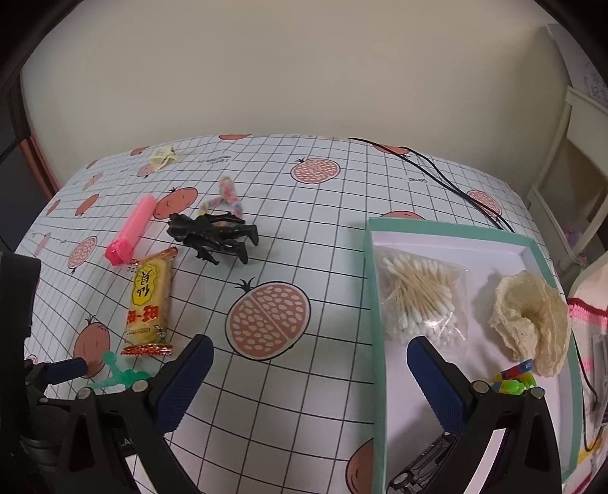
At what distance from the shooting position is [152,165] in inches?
12.97

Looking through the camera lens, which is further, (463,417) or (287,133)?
(287,133)

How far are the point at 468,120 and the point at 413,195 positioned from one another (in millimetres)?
249

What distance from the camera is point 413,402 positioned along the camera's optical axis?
0.437ft

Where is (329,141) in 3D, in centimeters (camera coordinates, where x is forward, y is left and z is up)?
(35.5, -3.6, 21.4)

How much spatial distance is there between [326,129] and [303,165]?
0.158 meters

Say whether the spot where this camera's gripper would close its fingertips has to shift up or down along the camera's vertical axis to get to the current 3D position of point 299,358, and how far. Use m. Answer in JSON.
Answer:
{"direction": "down", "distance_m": 0.029}

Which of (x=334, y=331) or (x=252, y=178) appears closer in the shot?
(x=334, y=331)

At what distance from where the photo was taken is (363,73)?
293 millimetres

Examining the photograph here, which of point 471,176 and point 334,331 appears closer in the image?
point 334,331

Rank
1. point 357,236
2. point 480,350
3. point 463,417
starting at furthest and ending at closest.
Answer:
point 357,236 > point 480,350 > point 463,417

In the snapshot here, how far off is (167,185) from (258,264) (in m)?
0.236

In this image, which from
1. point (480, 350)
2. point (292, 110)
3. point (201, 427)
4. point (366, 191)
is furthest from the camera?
point (292, 110)

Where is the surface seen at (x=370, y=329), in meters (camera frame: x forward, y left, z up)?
(0.171, -0.048, -0.047)

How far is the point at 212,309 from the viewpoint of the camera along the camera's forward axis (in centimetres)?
18.3

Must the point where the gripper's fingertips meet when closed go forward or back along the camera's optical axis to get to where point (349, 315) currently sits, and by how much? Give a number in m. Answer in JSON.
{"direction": "forward", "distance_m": 0.050}

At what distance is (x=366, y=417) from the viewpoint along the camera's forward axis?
0.132 metres

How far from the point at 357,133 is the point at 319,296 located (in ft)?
1.170

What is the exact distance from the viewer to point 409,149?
0.347 metres

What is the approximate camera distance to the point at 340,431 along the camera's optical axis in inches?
5.00

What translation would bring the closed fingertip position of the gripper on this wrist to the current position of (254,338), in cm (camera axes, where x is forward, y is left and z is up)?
(3.9, 4.2, -1.7)

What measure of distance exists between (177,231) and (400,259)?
211 millimetres

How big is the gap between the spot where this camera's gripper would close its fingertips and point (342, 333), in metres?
0.050

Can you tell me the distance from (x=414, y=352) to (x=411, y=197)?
23.0cm

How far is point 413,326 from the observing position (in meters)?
0.144

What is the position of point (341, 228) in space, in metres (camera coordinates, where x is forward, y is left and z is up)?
(0.234, -0.034, 0.041)

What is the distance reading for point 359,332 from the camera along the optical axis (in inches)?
6.70
